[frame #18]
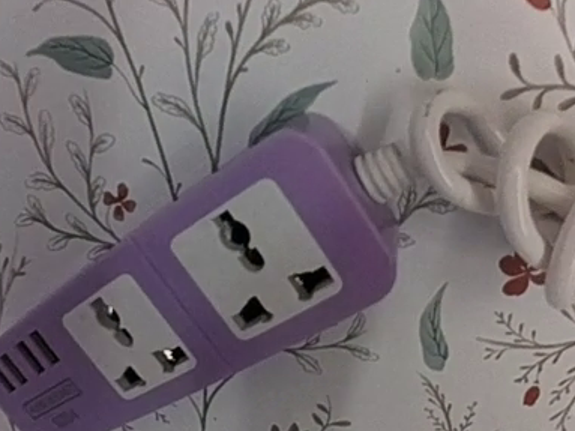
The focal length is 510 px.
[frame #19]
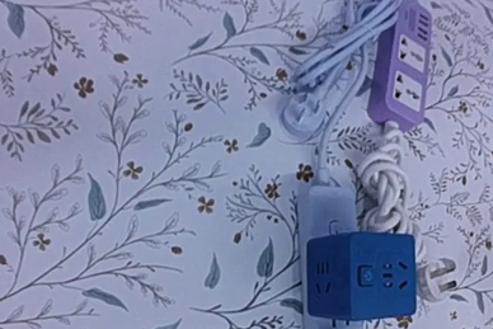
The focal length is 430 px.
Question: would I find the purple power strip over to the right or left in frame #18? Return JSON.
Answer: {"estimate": "left"}

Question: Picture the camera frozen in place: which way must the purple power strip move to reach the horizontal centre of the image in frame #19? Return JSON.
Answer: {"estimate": "left"}

